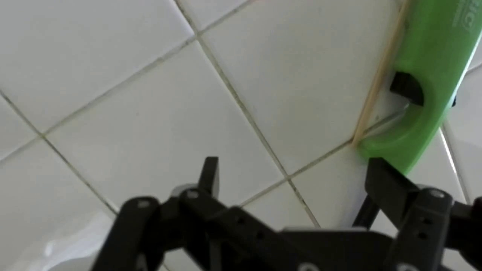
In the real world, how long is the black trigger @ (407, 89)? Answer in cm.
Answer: 2.0 cm
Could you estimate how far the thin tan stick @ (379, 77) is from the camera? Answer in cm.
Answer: 17.9 cm
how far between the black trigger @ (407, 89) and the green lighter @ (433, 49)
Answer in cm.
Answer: 2.6 cm
